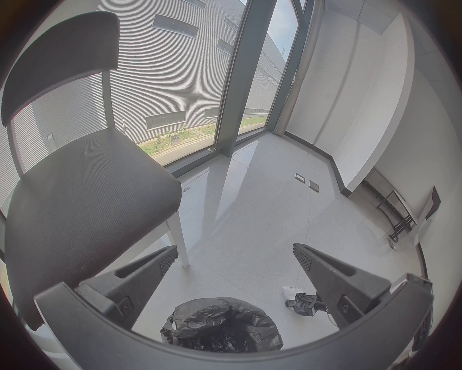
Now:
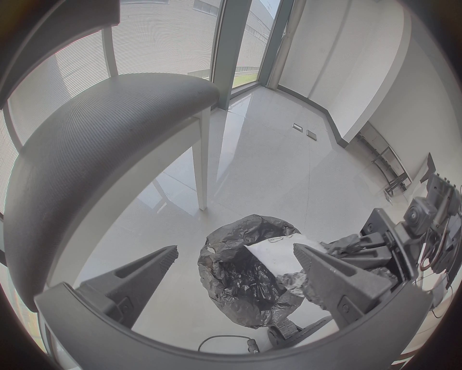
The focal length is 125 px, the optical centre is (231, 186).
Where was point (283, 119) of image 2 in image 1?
[286, 169]
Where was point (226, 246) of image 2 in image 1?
[187, 326]
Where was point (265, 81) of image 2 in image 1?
[272, 127]
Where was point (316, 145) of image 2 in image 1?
[317, 197]
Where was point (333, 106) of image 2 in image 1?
[337, 153]
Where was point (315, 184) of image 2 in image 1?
[312, 244]
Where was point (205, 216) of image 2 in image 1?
[186, 274]
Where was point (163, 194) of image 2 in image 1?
hidden
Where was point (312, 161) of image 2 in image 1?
[312, 217]
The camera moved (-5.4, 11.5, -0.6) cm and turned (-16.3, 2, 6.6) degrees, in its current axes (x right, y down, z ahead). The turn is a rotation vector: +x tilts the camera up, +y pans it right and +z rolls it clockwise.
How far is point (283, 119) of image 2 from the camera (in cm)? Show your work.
Match in image 1: (286, 169)
Lens distortion: too large to triangulate
Estimated depth ~ 115.2 cm
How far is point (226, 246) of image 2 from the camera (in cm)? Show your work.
Match in image 1: (187, 326)
Lens distortion: too large to triangulate
Estimated depth ~ 23.2 cm
